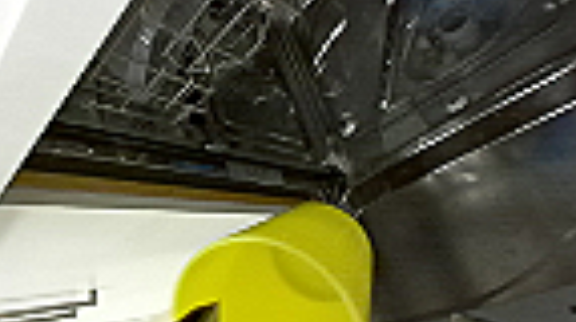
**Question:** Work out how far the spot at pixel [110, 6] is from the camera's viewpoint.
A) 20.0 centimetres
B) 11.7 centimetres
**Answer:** A) 20.0 centimetres

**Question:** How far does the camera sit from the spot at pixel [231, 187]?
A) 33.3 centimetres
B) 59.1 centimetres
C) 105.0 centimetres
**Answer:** B) 59.1 centimetres

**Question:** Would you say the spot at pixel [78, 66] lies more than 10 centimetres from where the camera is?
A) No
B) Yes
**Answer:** B) Yes

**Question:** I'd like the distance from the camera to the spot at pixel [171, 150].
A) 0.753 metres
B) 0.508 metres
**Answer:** B) 0.508 metres

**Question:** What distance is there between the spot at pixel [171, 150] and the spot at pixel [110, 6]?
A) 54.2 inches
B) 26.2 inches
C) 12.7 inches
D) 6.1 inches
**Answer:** C) 12.7 inches

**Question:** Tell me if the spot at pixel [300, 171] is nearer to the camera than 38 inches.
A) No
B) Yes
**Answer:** B) Yes

